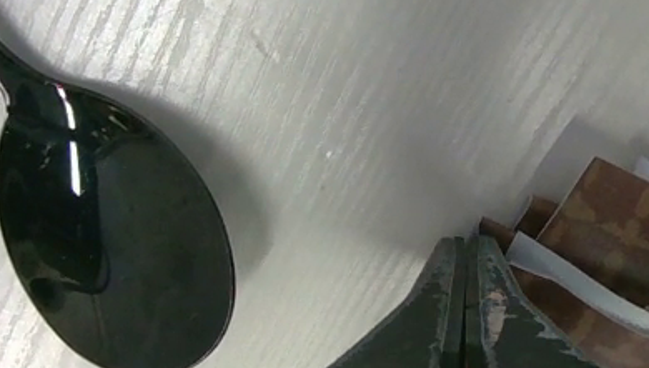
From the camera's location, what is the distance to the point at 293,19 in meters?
0.13

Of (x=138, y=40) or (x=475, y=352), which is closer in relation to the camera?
(x=475, y=352)

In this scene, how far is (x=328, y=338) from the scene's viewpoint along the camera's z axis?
161 millimetres

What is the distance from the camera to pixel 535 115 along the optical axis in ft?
0.44

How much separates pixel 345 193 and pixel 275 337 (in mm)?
38

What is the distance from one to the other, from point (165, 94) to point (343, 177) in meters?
0.04

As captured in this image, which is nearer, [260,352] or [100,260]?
[100,260]

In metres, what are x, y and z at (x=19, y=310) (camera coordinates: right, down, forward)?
(-0.060, 0.025, 0.161)

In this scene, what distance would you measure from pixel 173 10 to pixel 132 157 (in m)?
0.03

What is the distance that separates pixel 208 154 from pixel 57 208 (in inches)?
1.06

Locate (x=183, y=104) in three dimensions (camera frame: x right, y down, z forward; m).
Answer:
(-0.024, -0.015, 0.138)

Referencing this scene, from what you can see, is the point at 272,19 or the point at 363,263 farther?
the point at 363,263

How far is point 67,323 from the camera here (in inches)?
5.63

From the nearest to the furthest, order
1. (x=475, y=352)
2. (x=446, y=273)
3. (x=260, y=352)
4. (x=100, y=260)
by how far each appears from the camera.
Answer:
(x=475, y=352) → (x=446, y=273) → (x=100, y=260) → (x=260, y=352)

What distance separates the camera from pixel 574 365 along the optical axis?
0.08 meters

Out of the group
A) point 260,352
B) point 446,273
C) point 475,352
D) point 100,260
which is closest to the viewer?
point 475,352

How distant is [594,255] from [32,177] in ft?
0.34

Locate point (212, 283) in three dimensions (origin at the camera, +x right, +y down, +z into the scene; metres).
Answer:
(-0.019, 0.018, 0.137)

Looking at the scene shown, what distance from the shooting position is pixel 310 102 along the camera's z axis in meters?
0.14

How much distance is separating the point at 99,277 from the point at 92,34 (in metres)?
0.04

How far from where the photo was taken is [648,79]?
5.03 inches

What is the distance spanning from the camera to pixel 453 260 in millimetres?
124

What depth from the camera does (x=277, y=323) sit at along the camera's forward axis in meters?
0.16
